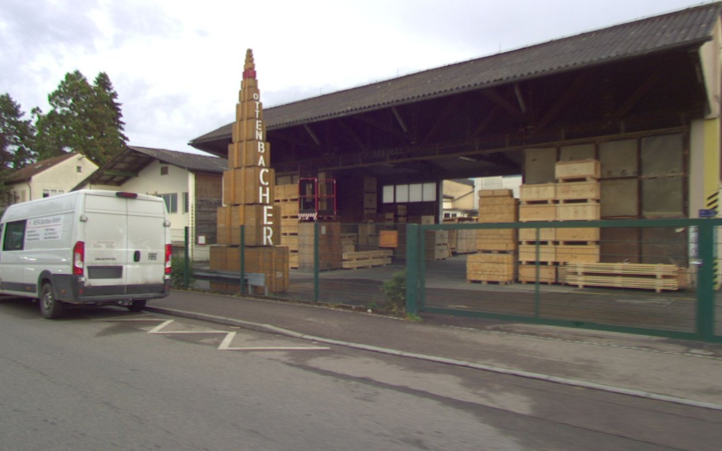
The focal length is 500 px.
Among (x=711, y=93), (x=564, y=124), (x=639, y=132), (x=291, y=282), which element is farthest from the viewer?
(x=564, y=124)

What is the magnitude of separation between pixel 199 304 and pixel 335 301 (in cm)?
298

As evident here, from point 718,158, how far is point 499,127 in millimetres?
6056

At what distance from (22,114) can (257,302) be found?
79.1m

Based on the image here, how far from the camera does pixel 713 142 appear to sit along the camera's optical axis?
1354 centimetres

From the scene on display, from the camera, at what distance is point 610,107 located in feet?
49.2

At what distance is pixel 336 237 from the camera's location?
20.8m

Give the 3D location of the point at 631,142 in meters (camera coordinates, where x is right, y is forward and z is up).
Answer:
(7.50, 14.57, 2.23)

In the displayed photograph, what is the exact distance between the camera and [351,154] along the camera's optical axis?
67.8 ft

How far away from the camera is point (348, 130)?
2093 cm

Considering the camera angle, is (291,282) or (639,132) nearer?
(291,282)

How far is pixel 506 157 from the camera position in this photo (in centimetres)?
2574

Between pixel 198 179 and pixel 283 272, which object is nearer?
pixel 283 272

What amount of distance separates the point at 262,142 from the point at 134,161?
2177 centimetres

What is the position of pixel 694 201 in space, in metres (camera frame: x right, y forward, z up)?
(8.71, 13.77, 0.60)

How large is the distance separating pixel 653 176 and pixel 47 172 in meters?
50.2

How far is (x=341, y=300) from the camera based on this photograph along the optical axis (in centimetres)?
1070

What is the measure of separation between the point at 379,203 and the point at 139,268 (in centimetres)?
2273

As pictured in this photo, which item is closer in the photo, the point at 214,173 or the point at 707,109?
the point at 707,109

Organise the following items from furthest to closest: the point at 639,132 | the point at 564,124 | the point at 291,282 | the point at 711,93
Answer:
the point at 564,124
the point at 639,132
the point at 711,93
the point at 291,282

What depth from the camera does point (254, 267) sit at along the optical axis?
12.7 metres

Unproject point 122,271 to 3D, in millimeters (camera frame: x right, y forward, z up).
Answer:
(-4713, 9655, -888)

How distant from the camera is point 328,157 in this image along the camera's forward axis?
21.4 meters
